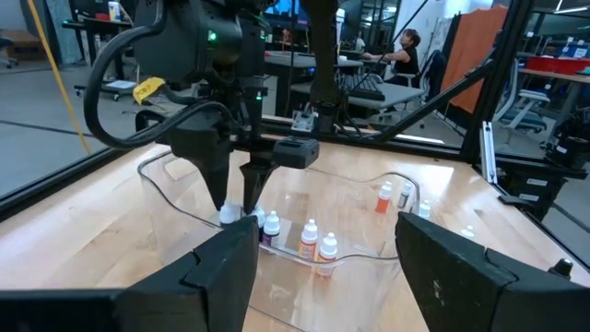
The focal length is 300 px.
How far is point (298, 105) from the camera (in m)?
1.105
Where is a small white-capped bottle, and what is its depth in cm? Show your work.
Pixel: (273, 220)
Edge pixels: (269, 245), (274, 211)
Size in pixels = √((274 − 269)² + (245 − 211)²) = 34 px
Real size ≈ 4.2 cm
Distance = focal length × real size / size in pixels = 300 × 4.2 / 34 = 37.1 cm
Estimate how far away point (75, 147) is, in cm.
242.4
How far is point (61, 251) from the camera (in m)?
0.318
